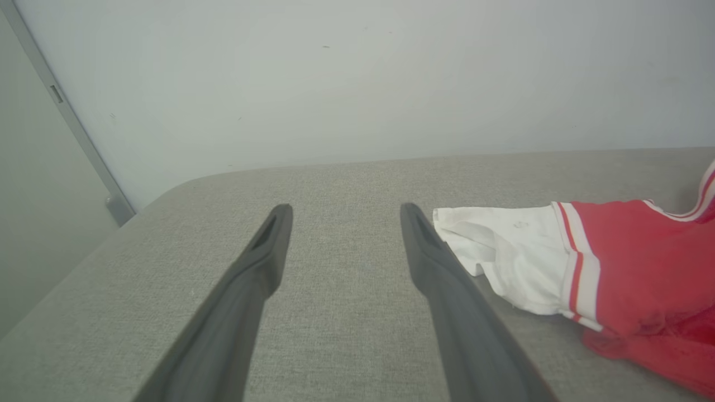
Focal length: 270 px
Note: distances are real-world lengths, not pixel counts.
the point at (556, 383) / the point at (532, 127) distance: 0.518 metres
the point at (532, 127) depth (from camera): 0.542 metres
range to the point at (100, 384): 0.181 metres
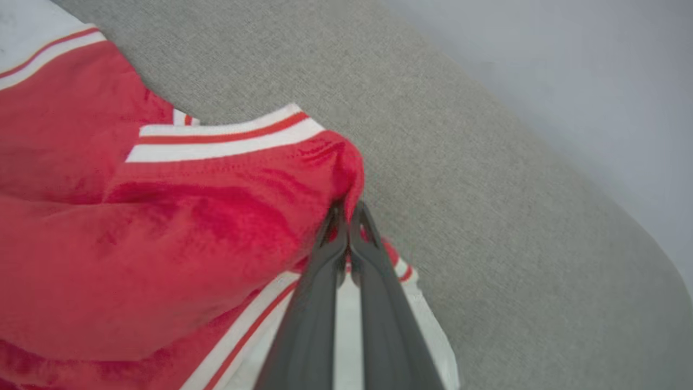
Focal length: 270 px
the point at (472, 111) / the point at (163, 358) distance: 0.264 metres
the point at (430, 177) depth (from camera): 0.191 metres
range to the point at (553, 19): 0.268 metres
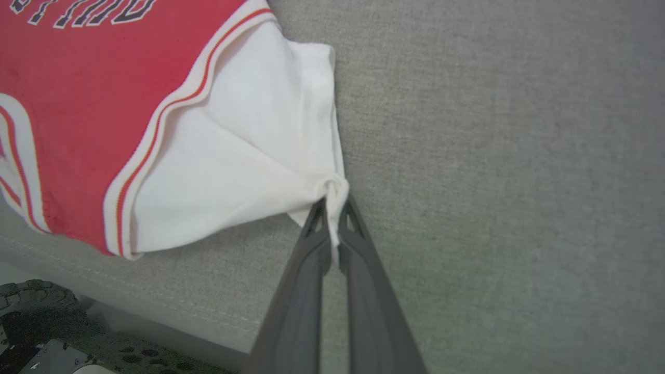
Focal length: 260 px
the point at (463, 124) / the point at (328, 155) distance: 0.069 metres
the point at (577, 18) depth (from camera): 0.138 metres
range to the point at (411, 82): 0.134 metres
